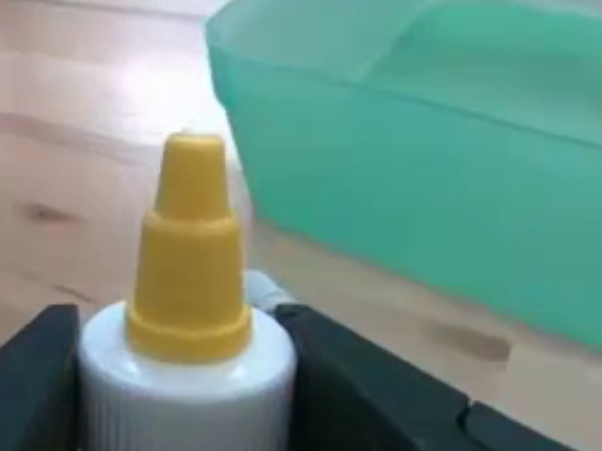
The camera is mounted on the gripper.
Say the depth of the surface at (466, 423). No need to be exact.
That's 8 cm.
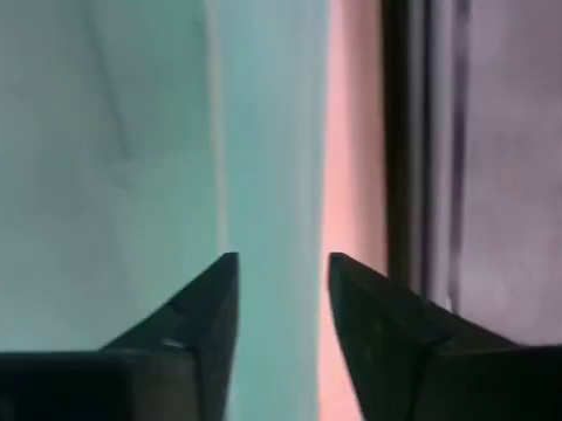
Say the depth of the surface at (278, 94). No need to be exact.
That's 18 cm.
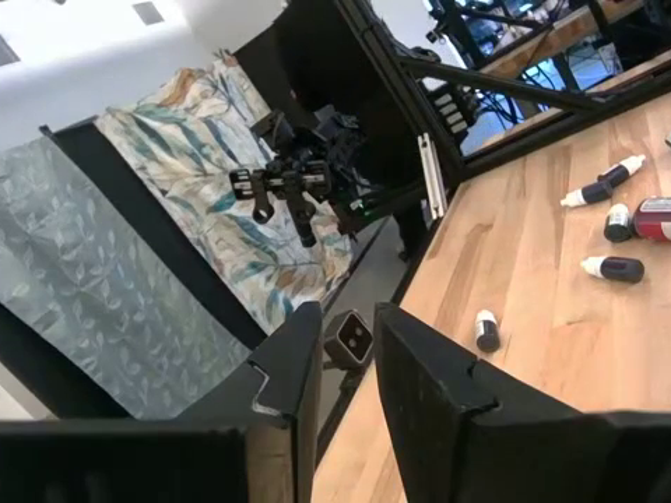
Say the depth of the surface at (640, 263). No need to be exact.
That's 36 cm.
